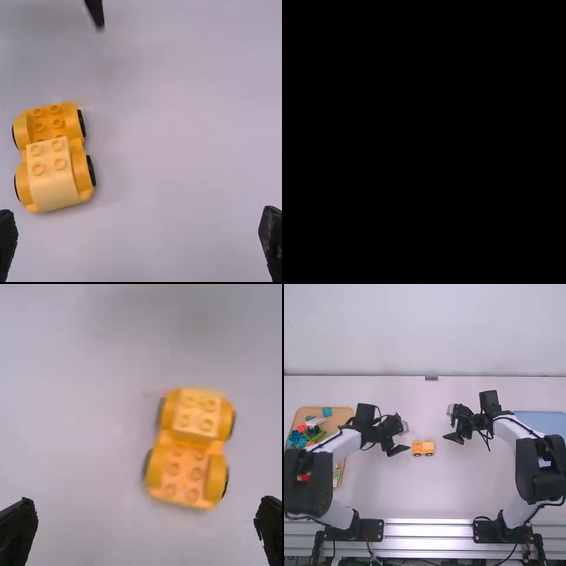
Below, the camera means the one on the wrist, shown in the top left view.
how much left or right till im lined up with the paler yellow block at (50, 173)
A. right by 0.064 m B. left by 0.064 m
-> B
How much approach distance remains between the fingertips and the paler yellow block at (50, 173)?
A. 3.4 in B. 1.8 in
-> A
